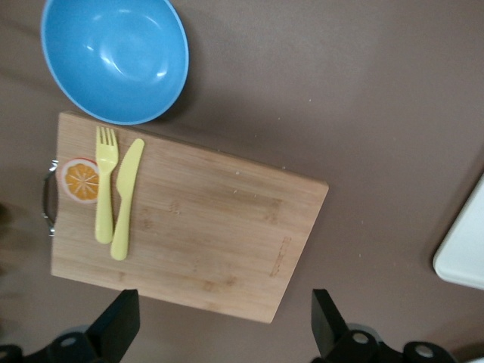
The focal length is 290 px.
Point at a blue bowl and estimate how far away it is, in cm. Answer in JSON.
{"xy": [116, 53], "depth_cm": 30.8}
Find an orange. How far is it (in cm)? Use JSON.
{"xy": [79, 178], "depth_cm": 35.6}
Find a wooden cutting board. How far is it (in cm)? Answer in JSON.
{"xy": [222, 222], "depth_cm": 38.3}
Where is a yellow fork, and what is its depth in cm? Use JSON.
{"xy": [107, 143], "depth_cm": 34.0}
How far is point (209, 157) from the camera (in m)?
0.351
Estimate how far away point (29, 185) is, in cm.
37.7
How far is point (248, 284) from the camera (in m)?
0.420
